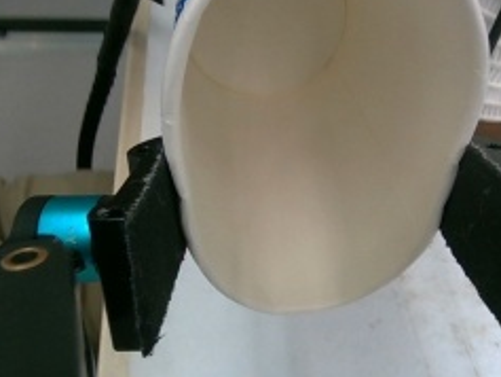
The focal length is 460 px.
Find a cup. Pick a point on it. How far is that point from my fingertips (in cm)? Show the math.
Where the fingertips would meet: pixel (315, 219), depth ≈ 11.2 cm
Cup: pixel (326, 70), depth ≈ 16.5 cm
Forward = object depth − fingertip depth = 16.5 − 11.2 = 5.3 cm
Right of the fingertips ≈ 0.8 cm
Down from the fingertips ≈ -5.0 cm
Distance = √(forward² + right² + down²) = √(5.3² + 0.8² + (-5.0)²) = 7.3 cm
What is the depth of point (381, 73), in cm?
13.3
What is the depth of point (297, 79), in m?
0.167
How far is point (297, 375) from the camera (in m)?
0.217
